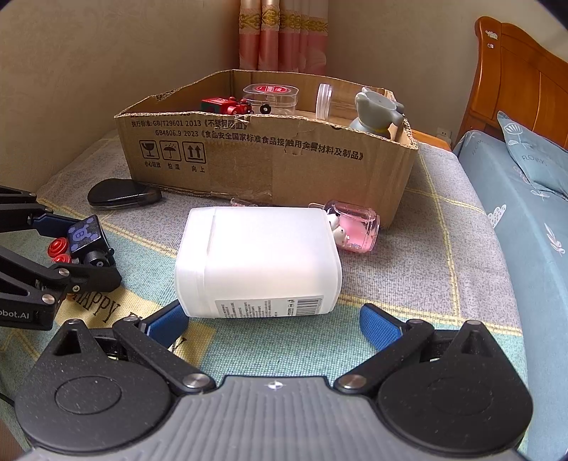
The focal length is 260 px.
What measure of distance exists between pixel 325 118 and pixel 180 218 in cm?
25.5

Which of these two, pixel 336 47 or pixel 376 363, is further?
pixel 336 47

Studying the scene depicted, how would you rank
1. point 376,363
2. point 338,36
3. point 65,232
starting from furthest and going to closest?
point 338,36 → point 65,232 → point 376,363

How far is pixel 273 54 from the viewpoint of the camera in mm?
591

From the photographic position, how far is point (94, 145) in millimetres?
326

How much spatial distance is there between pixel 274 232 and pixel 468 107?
4.315 ft

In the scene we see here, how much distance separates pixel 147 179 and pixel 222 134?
0.102 metres

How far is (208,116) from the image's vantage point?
0.172m

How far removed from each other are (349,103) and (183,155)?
271 mm

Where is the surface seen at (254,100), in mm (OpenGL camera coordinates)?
(-25, 185, -305)

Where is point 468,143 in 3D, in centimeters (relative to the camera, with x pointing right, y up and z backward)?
(84.8, 43.6, -86.7)

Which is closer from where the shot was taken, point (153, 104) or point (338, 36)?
point (153, 104)

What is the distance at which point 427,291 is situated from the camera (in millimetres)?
164

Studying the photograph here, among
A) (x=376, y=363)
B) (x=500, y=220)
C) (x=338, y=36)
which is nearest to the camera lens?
(x=376, y=363)

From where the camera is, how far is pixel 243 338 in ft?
0.464

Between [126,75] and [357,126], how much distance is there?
0.417 metres

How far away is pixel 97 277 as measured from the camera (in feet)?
0.464

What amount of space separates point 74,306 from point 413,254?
0.259 m

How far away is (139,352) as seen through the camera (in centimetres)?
6.6

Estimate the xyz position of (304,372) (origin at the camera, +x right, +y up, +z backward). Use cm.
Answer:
(1.6, -6.9, -12.8)

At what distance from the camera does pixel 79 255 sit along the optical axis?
0.147 m

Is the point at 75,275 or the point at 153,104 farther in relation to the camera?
the point at 153,104

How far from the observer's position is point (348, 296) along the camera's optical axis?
16.2 cm
